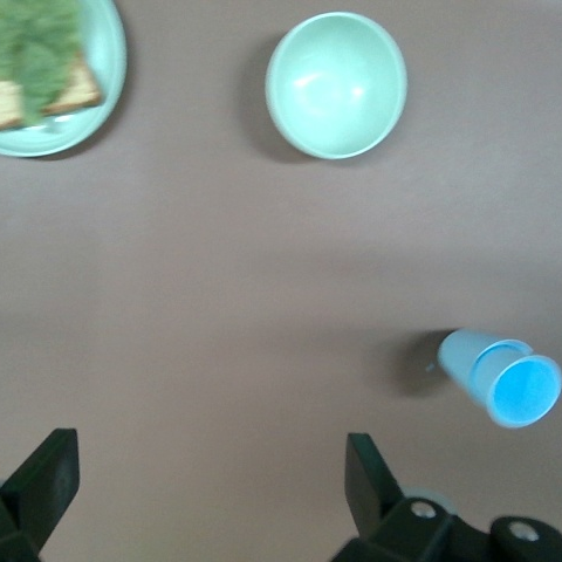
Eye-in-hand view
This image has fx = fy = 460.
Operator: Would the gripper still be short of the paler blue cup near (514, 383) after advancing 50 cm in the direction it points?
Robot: No
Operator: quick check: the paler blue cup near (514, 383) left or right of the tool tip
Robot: Right
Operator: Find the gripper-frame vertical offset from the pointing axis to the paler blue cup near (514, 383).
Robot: Down: 7.0 cm
